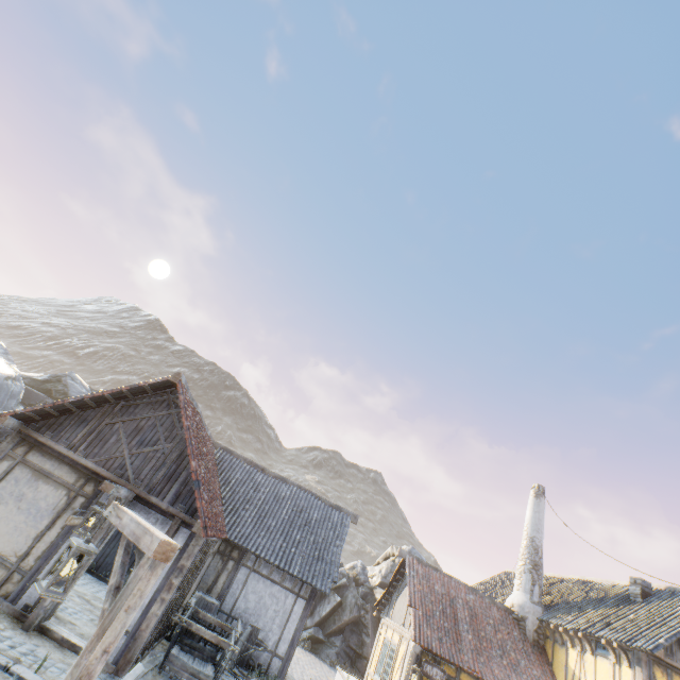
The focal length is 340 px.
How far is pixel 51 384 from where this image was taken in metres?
25.2

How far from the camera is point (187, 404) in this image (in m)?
9.84

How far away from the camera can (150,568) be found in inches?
138

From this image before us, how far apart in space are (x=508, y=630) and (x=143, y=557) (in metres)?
18.2

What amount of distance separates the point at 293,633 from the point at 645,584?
14728mm

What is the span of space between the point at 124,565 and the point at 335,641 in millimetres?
21295

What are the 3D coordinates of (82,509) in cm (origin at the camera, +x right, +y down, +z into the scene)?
(-646, 425, 852)

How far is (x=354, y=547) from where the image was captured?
74.6 metres

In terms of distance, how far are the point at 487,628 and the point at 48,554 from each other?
16.6m

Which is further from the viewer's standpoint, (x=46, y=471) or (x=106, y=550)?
(x=106, y=550)

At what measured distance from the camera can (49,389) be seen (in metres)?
24.8

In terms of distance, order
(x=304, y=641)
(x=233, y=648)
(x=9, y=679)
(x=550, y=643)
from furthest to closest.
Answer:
(x=304, y=641), (x=550, y=643), (x=233, y=648), (x=9, y=679)

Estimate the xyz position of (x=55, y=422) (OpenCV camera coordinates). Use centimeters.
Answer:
(-767, 222, 917)

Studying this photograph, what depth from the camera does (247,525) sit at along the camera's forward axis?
1330cm

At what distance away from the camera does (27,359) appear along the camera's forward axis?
77250 millimetres

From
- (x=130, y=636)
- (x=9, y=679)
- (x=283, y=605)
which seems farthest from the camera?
(x=283, y=605)

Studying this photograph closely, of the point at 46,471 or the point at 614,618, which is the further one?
the point at 614,618

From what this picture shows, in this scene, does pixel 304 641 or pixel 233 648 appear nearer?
pixel 233 648

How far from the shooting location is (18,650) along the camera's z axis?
6422mm

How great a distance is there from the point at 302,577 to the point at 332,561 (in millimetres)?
1516

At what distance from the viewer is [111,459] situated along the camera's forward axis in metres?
8.98

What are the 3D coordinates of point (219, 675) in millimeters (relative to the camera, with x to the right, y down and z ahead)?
(-3009, 8365, 8484)

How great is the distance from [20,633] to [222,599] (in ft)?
22.1
